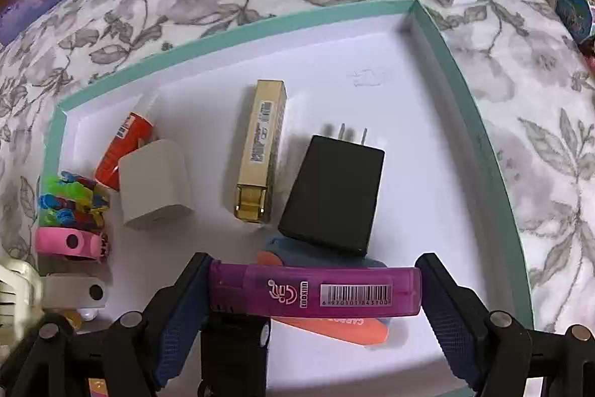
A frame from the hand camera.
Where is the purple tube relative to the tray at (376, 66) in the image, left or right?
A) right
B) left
B
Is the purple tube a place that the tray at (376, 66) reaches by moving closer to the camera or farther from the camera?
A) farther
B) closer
B
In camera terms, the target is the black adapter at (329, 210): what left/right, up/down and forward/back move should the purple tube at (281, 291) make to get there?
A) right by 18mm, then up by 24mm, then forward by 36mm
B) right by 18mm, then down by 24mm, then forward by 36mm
A
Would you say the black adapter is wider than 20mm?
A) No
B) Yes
B
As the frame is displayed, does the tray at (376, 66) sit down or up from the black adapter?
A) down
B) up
B
